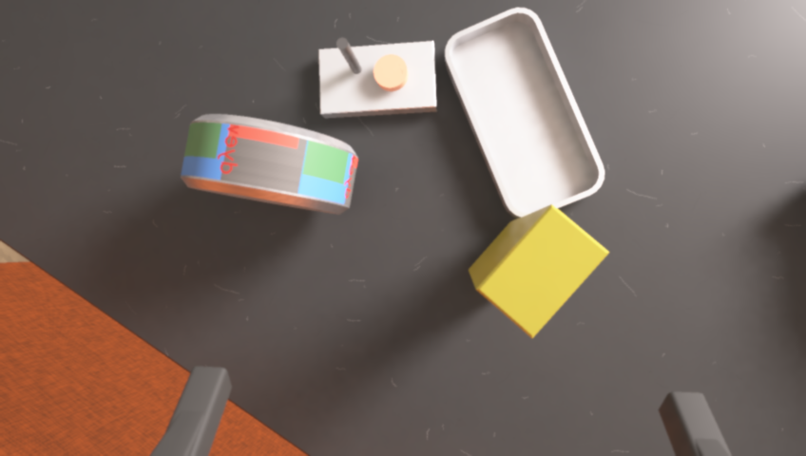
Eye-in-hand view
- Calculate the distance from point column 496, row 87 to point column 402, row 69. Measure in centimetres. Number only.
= 6
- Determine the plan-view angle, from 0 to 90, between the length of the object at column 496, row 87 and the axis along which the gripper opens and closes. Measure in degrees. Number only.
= 65
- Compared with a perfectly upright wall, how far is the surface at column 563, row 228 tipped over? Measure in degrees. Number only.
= 90
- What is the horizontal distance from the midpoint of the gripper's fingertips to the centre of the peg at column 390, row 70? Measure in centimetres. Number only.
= 14
